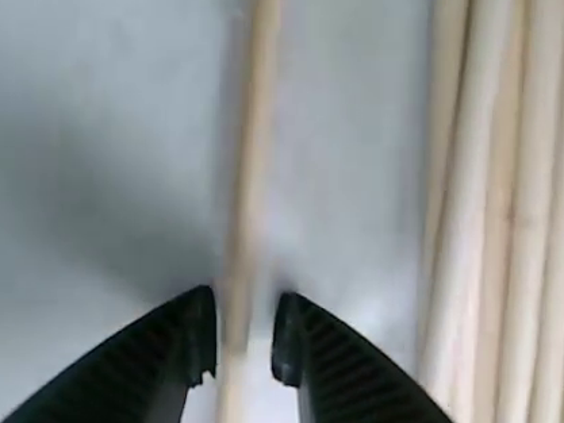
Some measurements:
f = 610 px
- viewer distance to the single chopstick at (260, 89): 0.13 m
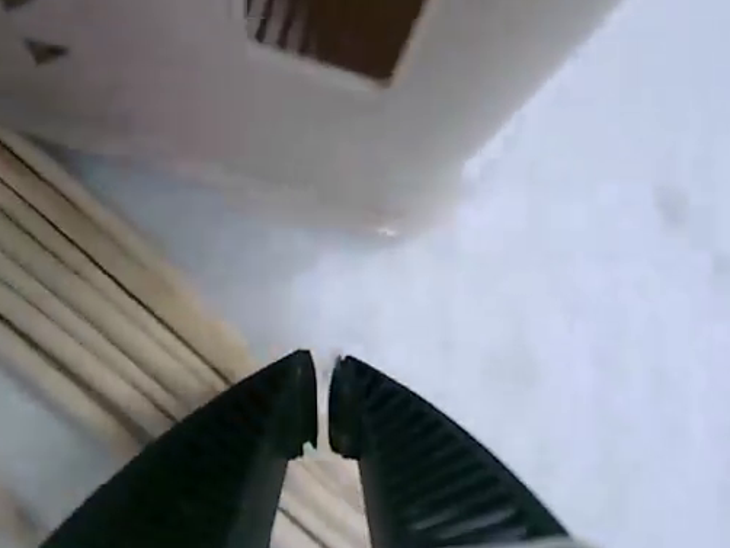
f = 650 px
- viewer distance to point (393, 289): 0.16 m
